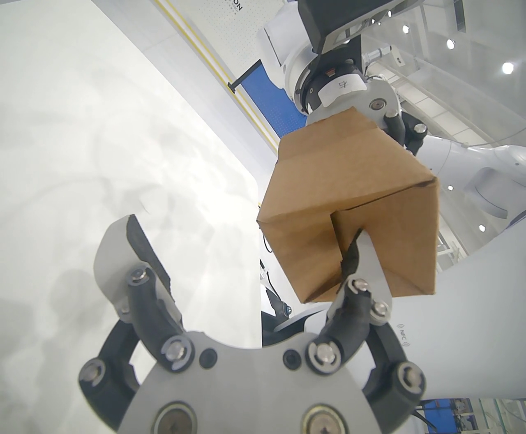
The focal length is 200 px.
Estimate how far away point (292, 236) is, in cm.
10.7
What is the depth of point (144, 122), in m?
0.342
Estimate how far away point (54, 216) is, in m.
0.190
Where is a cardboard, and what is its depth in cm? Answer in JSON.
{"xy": [340, 176], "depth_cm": 10.4}
